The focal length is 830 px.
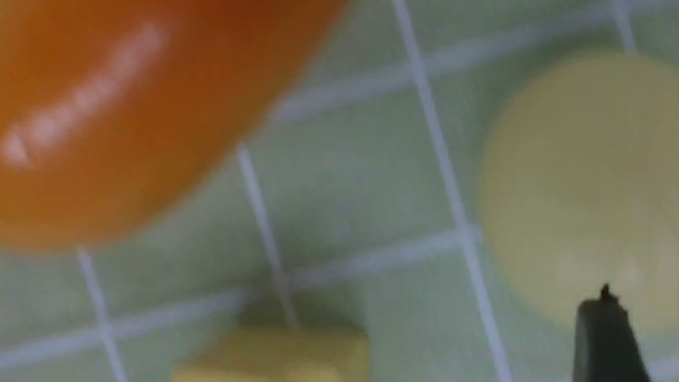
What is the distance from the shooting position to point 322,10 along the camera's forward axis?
0.562ft

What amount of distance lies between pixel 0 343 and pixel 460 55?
0.477ft

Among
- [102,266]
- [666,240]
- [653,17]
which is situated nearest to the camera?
[666,240]

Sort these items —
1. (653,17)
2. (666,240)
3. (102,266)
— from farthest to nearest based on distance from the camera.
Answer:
(102,266) > (653,17) > (666,240)

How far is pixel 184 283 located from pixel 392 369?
0.058 meters

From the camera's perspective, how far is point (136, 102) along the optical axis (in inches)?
6.33

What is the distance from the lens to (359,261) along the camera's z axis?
0.209 meters

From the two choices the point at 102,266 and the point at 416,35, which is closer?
the point at 416,35

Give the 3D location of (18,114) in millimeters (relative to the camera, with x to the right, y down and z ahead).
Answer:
(-61, -15, 166)

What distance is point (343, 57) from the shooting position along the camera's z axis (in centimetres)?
20.3

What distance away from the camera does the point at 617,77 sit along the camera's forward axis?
0.520 feet

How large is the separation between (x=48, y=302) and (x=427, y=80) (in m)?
0.117

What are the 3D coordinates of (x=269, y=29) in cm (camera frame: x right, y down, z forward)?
(-1.4, -3.2, 16.5)

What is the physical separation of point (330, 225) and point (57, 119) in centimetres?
7.2

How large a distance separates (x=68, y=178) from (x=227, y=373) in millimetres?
52

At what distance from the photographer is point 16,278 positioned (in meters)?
0.233

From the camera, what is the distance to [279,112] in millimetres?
209

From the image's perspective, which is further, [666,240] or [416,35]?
[416,35]

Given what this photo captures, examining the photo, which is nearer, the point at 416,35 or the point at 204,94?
the point at 204,94

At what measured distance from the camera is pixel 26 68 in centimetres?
16.3

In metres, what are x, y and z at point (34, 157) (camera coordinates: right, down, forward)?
(-0.059, -0.007, 0.169)

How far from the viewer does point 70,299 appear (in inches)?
9.04
